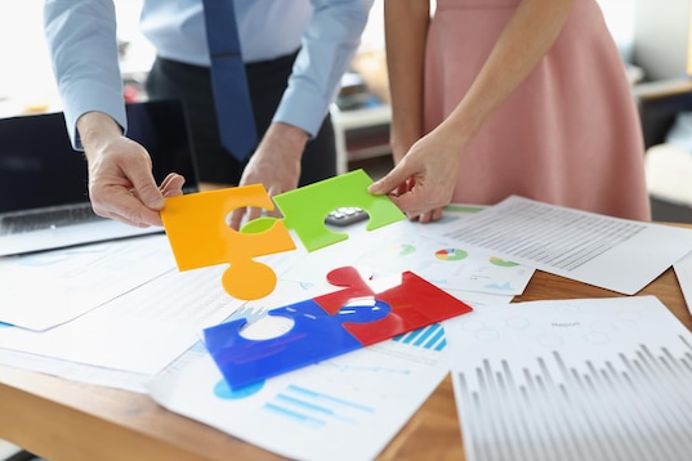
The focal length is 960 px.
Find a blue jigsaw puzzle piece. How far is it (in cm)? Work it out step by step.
Pixel: (289, 345)
Edge pixels: (215, 361), (389, 312)
Size in the image = sqrt((389 - 215)**2 + (361 - 312)**2) = 181 px
Real size ~ 16.4 cm
Depth = focal length * real size / size in the image = 960 * 16.4 / 181 = 87.0 cm
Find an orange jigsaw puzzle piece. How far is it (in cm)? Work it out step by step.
Pixel: (224, 241)
Edge pixels: (166, 200), (276, 276)
Size in the image = sqrt((276 - 166)**2 + (276 - 200)**2) = 134 px
Real size ~ 13.2 cm
Depth = focal length * real size / size in the image = 960 * 13.2 / 134 = 94.6 cm
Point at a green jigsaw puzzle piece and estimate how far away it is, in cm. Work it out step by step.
Pixel: (325, 201)
Edge pixels: (241, 229), (388, 198)
Size in the image = sqrt((388 - 241)**2 + (229 - 198)**2) = 150 px
Real size ~ 15.5 cm
Depth = focal length * real size / size in the image = 960 * 15.5 / 150 = 99.2 cm
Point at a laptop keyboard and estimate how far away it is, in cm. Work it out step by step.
Pixel: (48, 219)
Edge pixels: (1, 225), (99, 216)
Size in the image = sqrt((99 - 1)**2 + (225 - 216)**2) = 98 px
Real size ~ 13.5 cm
Depth = focal length * real size / size in the image = 960 * 13.5 / 98 = 132.2 cm
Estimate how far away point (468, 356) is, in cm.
84.7
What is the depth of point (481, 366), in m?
0.831
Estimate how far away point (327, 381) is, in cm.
82.2
